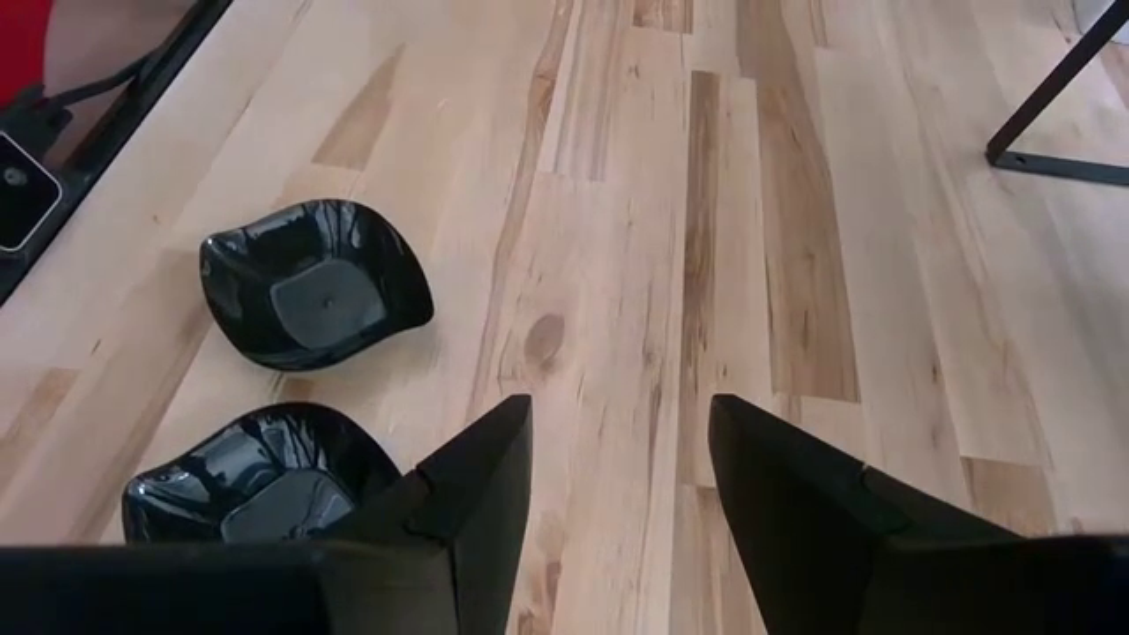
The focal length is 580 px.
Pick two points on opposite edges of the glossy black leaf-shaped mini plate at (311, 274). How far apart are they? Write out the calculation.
Actual span ~ 8.6 cm
Edge pixels: (216, 320), (409, 249)
Span in the image = sqrt((409 - 216)**2 + (320 - 249)**2) = 206 px
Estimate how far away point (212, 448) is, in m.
0.214
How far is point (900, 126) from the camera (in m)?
0.375
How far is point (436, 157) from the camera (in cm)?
32.9
